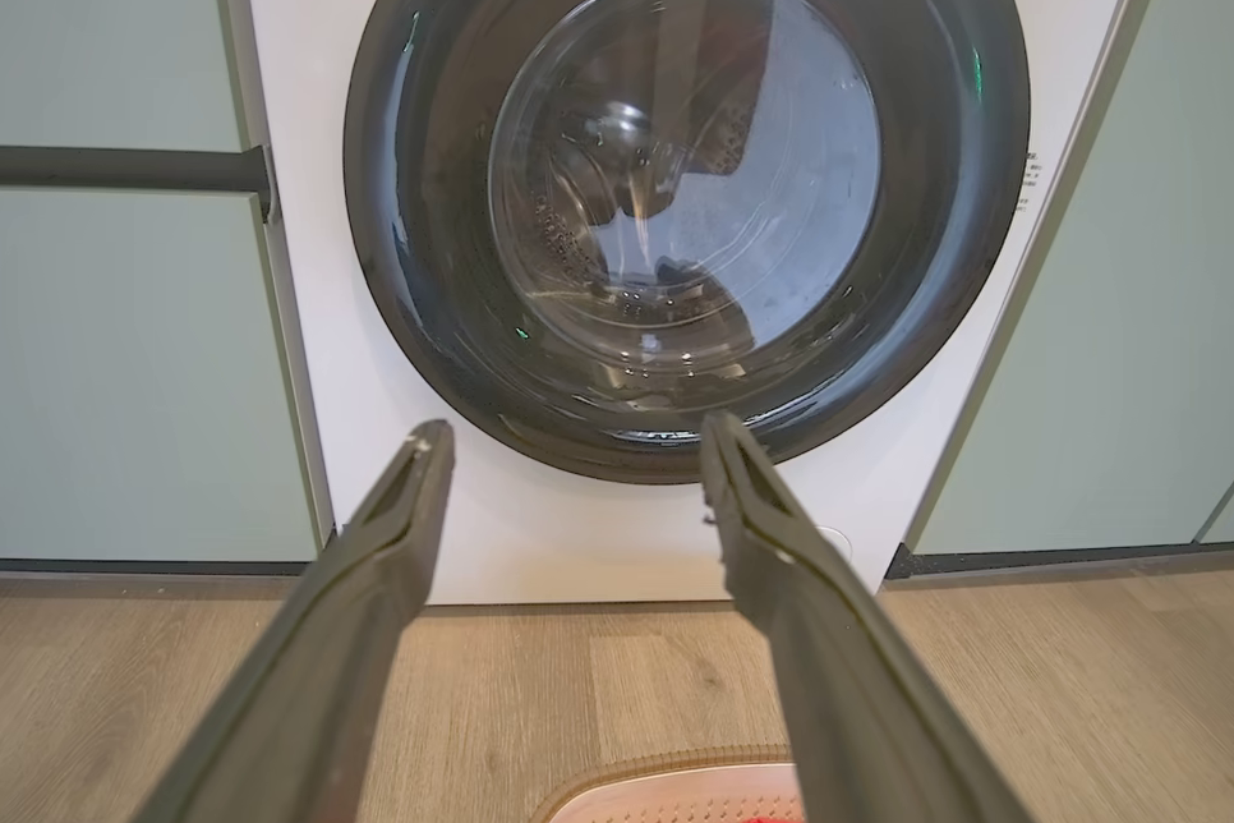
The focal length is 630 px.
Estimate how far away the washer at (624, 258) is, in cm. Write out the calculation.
Physical size ≈ 59.9 cm
Opposite edges: (290, 258), (1021, 258)
Apparent size = 1021 − 290 = 731 px
Depth = focal length × physical size ÷ apparent size = 630 × 59.9 ÷ 731 = 51.6 cm
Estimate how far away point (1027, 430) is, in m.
0.650
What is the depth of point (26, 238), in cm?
45.4
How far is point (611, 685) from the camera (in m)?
0.641
